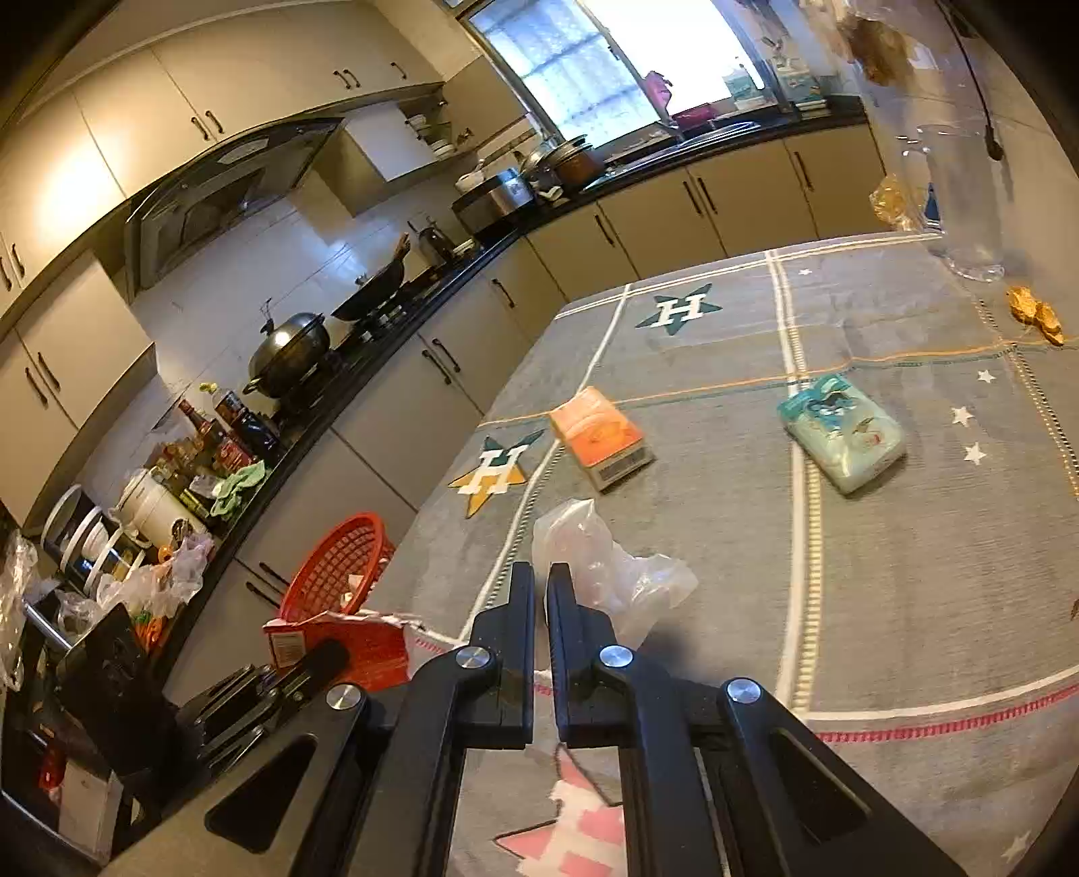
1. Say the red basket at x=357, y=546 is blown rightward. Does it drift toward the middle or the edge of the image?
the middle
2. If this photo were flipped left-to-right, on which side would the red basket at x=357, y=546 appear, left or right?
right
